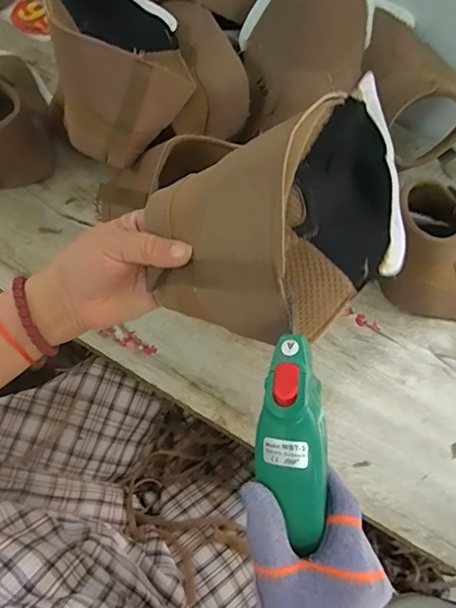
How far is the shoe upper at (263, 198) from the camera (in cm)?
35.2
